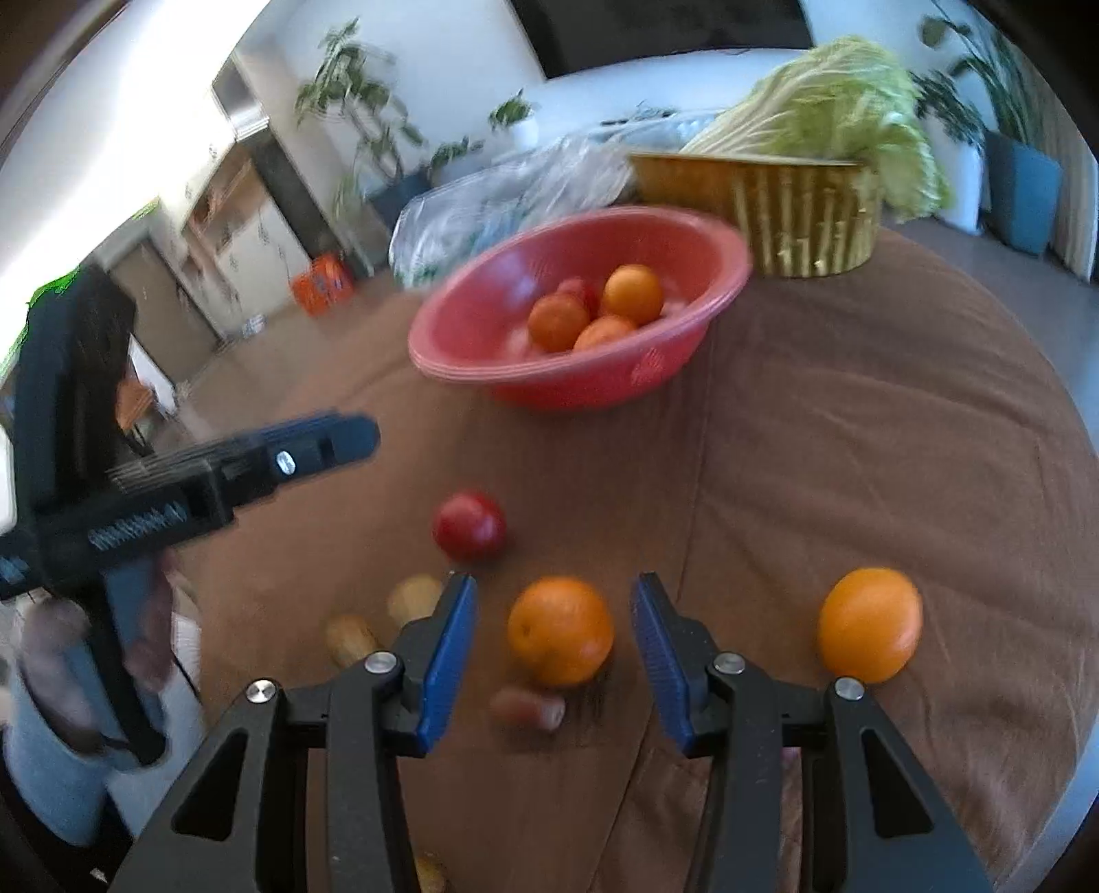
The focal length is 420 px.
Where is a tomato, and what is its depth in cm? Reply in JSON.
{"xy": [467, 528], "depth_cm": 17.0}
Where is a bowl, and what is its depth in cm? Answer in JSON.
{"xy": [467, 336], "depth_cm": 25.2}
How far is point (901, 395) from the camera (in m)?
0.156
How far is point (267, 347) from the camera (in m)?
2.634
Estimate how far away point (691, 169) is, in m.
0.203
